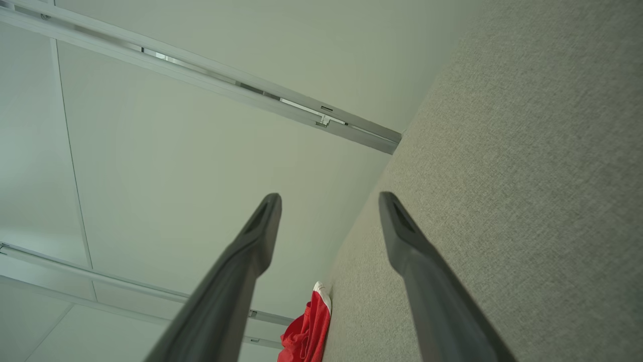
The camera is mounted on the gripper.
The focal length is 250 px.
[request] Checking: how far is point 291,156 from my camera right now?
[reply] 73.6 centimeters
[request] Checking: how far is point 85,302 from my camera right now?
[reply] 99.3 centimeters
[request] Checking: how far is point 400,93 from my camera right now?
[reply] 64.4 centimeters
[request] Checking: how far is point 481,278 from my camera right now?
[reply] 18.4 centimeters
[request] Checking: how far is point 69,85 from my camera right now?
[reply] 62.4 centimeters
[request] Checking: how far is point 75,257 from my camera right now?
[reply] 90.9 centimeters
